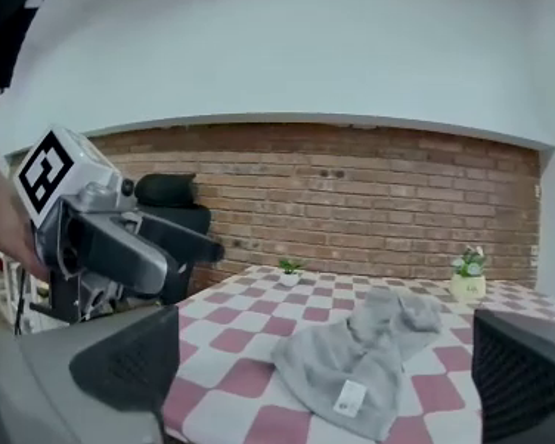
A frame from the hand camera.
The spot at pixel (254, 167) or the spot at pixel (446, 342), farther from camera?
The spot at pixel (254, 167), by depth.
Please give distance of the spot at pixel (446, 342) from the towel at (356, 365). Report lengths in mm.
Straight line: 217 millimetres.
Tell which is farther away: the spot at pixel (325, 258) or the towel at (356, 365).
That's the spot at pixel (325, 258).
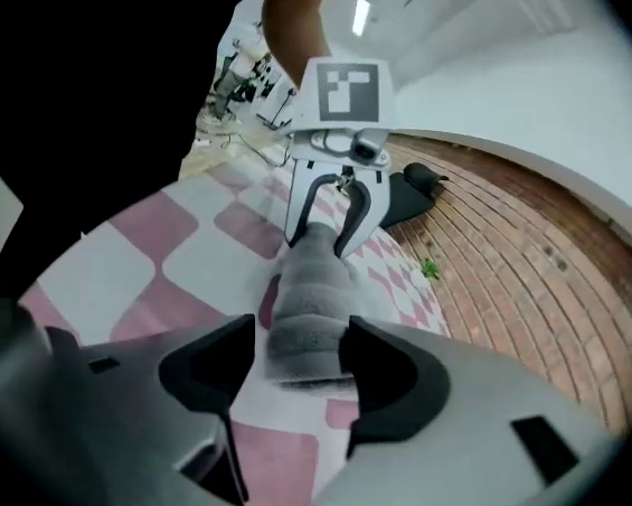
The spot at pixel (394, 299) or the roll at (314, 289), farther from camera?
The spot at pixel (394, 299), by depth.
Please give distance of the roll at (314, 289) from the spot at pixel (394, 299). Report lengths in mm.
Straight line: 284 millimetres.
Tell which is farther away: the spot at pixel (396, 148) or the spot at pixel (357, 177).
That's the spot at pixel (396, 148).
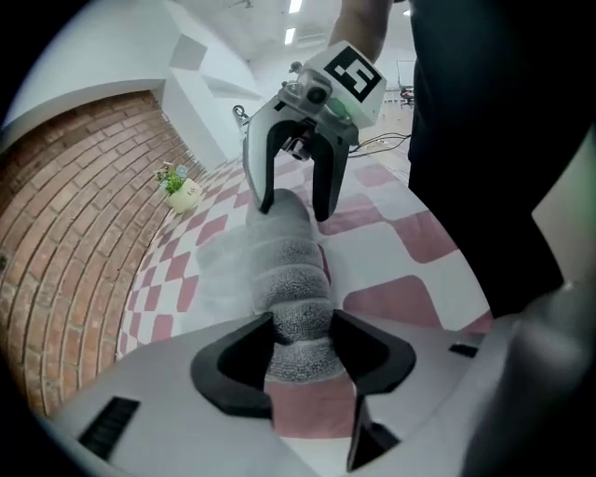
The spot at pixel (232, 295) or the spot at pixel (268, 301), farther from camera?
The spot at pixel (232, 295), by depth.
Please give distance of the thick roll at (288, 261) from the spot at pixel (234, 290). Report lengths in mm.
Straight line: 94 millimetres.
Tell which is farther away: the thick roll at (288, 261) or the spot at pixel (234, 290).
That's the spot at pixel (234, 290).
